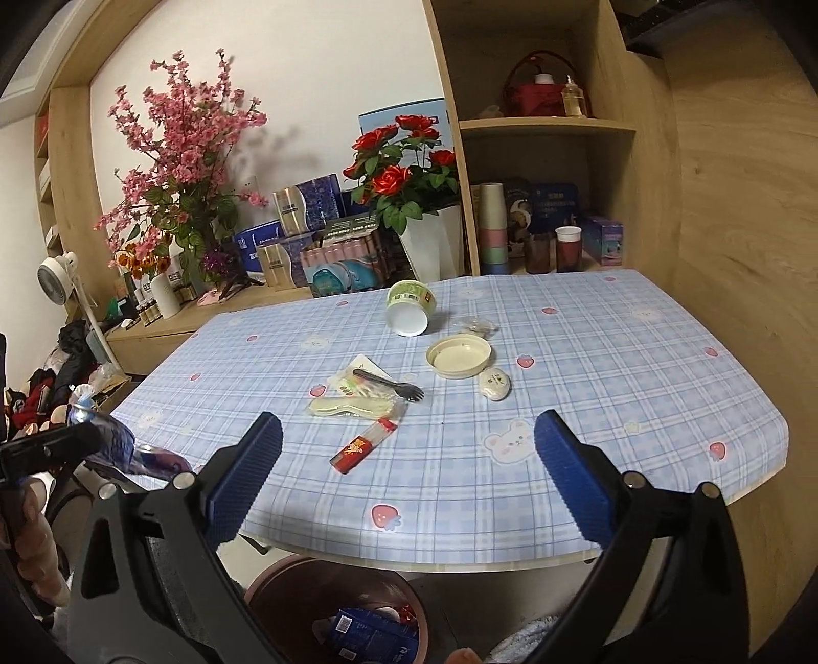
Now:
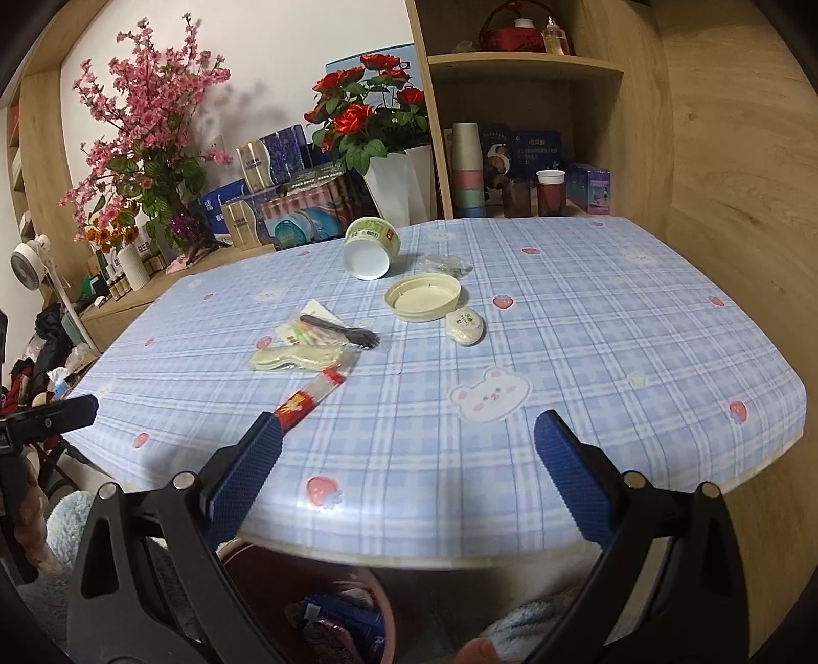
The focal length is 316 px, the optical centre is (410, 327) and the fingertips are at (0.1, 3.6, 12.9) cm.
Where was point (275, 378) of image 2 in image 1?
[334, 423]
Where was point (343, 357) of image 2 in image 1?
[395, 409]
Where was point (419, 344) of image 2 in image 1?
[457, 398]
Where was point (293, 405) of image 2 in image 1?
[355, 448]
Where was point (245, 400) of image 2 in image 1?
[308, 442]
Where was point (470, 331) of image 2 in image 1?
[499, 389]
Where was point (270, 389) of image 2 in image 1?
[330, 433]
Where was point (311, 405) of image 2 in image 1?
[369, 448]
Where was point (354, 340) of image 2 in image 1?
[402, 394]
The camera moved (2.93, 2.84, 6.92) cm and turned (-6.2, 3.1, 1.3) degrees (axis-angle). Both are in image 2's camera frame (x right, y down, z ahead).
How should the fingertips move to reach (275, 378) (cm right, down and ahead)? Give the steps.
In image 1: (334, 423)
Lens distortion: too large to triangulate
Estimated depth ≈ 31.2 cm
Right of the camera ≈ -14.3 cm
Down from the camera ≈ 5.4 cm
From the fingertips = (right, down, depth) - fingertips = (-14.3, 5.4, 31.2) - (0.1, 3.6, 12.9) = (-14.4, 1.8, 18.3) cm
Is that point where the fingertips would close? no
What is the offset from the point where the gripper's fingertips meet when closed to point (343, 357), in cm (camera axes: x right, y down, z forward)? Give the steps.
In image 1: (395, 409)
Lens distortion: small
With the camera's turn undone = (395, 409) rotated by (6.2, -3.1, -1.3) degrees = (380, 374)
Disparity in x = 380 - 343 = 37 px
Pixels from centre = 380 - 410 = -30 px
Depth = (focal length × move right - pixels from centre × move ahead) / disparity = (316 × 2.93 - (-30) × 6.92) / 37 = (925.88 - (-207.6)) / 37 = 1133.48 / 37 = 30.6 cm
Right of the camera = (x - centre x) × depth / focal length = (343 - 410) × 30.6 / 316 = -6.5 cm
Down from the camera = (y - centre y) × depth / focal length = (357 - 327) × 30.6 / 316 = 2.9 cm
From the fingertips = (right, down, depth) - fingertips = (-6.5, 2.9, 30.6) - (0.1, 3.6, 12.9) = (-6.6, -0.7, 17.7) cm
Is that point where the fingertips would close? no
